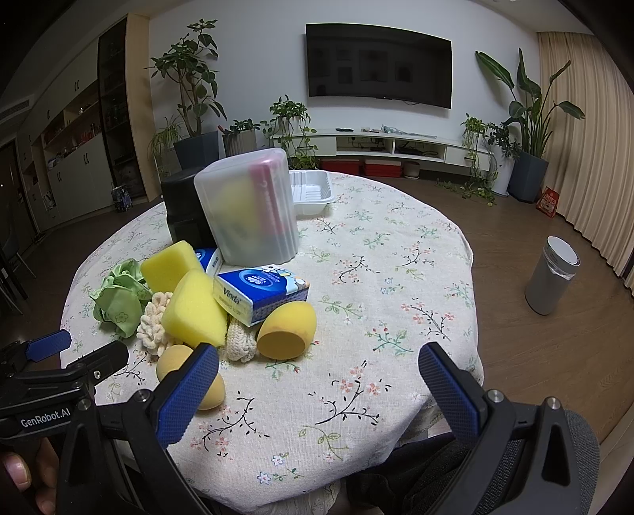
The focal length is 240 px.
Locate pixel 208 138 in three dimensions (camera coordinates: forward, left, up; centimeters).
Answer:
(168.2, 93.2, 116.3)

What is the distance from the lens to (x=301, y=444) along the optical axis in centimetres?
13.4

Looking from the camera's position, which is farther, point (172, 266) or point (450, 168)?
point (450, 168)

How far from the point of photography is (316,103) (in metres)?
1.777

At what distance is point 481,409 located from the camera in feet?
0.181

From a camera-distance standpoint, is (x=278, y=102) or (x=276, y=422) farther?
(x=278, y=102)

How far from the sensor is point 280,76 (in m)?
1.599

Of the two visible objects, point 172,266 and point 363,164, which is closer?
point 172,266

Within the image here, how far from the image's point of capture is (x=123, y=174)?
6.077 feet

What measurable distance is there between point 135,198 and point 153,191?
0.877 feet

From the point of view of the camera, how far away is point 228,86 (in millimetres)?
1601

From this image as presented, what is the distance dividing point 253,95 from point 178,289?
7.399 feet

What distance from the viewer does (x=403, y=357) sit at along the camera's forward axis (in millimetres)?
185

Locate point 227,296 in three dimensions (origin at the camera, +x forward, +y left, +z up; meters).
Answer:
(0.187, 0.073, -0.017)

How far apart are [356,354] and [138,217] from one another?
584 millimetres

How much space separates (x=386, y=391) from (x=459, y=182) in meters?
2.470

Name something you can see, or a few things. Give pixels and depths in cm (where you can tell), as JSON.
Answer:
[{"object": "Vinda tissue pack", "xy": [260, 293], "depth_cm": 18.5}, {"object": "white tray", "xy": [311, 192], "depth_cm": 48.0}, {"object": "floral cloth", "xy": [396, 254], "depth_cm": 30.0}, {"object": "grey bin", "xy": [553, 275]}]

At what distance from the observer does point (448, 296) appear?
23.5 centimetres
